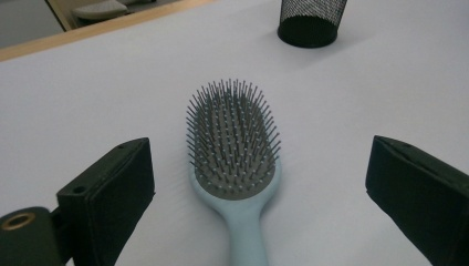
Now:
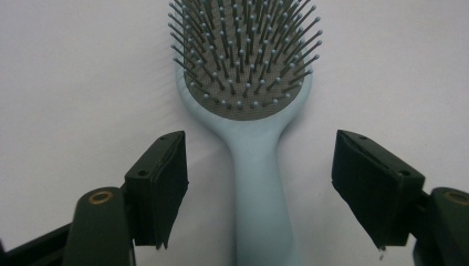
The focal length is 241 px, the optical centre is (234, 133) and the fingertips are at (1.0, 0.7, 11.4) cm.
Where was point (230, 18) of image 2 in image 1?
[224, 135]
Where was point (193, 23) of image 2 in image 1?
[201, 139]
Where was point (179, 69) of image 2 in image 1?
[192, 167]
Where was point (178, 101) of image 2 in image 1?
[190, 189]
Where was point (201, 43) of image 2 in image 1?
[206, 150]
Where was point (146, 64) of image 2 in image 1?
[169, 165]
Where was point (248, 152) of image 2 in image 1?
[240, 223]
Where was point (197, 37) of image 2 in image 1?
[204, 147]
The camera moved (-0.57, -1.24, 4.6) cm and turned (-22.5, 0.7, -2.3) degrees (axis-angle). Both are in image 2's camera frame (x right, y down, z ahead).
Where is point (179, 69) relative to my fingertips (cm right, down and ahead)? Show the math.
Match in image 1: (192, 167)
Lens distortion: small
With the camera's turn undone = (192, 167) rotated by (22.5, -0.7, 2.3) degrees = (188, 69)
Parallax in x = 188 − 179 = 9 px, too small to triangulate
Estimated depth ≈ 10.7 cm
Right of the camera = (x − centre x) × depth ÷ focal length = (179 − 234) × 10.7 ÷ 241 = -2.4 cm
Down from the camera = (y − centre y) × depth ÷ focal length = (69 − 133) × 10.7 ÷ 241 = -2.8 cm
Offset = (right, down, depth) − fingertips = (-2.4, -2.8, 10.7) − (1.0, 0.7, 11.4) = (-3.4, -3.5, -0.7) cm
Would closing now pinch that exact spot? no
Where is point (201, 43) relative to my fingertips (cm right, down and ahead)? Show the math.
Match in image 1: (206, 150)
Lens distortion: small
With the camera's turn undone = (206, 150) rotated by (22.5, -0.7, 2.3) degrees = (203, 51)
Parallax in y = 51 − 43 = 8 px, too small to triangulate
Estimated depth ≈ 10.1 cm
Right of the camera = (x − centre x) × depth ÷ focal length = (201 − 234) × 10.1 ÷ 241 = -1.4 cm
Down from the camera = (y − centre y) × depth ÷ focal length = (43 − 133) × 10.1 ÷ 241 = -3.8 cm
Offset = (right, down, depth) − fingertips = (-1.4, -3.8, 10.1) − (1.0, 0.7, 11.4) = (-2.4, -4.5, -1.3) cm
Would closing now pinch that exact spot? no
